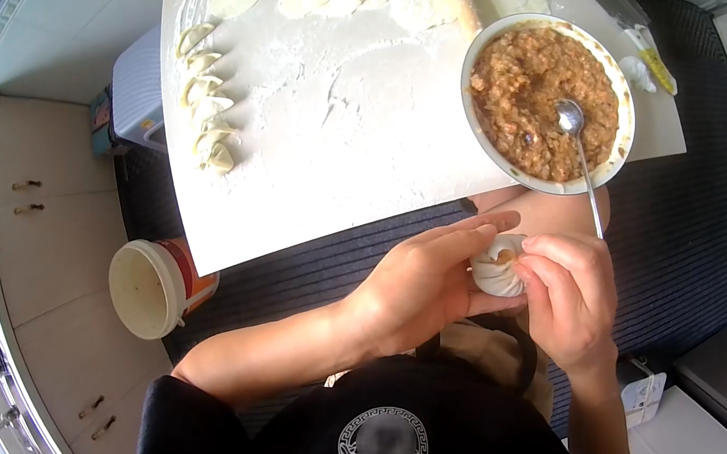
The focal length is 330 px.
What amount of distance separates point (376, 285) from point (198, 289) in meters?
0.979

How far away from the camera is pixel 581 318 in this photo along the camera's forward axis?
0.168 metres

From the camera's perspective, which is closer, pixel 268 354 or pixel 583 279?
pixel 583 279

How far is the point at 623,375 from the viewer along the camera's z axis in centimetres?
95.0

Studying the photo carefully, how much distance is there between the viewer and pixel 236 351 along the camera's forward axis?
0.810 ft

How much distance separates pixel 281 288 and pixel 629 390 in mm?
1316

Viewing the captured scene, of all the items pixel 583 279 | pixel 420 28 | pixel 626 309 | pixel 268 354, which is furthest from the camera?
pixel 626 309

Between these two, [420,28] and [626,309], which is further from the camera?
[626,309]

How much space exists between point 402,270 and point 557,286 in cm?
9.9

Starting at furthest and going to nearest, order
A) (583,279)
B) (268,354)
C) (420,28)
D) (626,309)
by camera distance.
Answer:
1. (626,309)
2. (420,28)
3. (268,354)
4. (583,279)

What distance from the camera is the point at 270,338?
23.2cm

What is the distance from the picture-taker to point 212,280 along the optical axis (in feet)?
3.512

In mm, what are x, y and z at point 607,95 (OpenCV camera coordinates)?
(285, -174, 294)

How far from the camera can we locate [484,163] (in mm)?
380

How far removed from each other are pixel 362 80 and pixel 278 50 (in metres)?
0.133

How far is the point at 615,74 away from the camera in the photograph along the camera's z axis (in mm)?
283

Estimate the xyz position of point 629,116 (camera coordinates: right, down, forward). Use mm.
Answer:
(310, -149, 283)

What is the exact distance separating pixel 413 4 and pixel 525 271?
378 mm

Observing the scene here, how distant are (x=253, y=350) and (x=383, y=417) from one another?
0.114 meters

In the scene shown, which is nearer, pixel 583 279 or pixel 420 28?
pixel 583 279

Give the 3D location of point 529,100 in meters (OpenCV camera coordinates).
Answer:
(0.183, -0.152, 0.323)

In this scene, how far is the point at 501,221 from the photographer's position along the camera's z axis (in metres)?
0.237

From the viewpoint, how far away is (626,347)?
38.38 inches
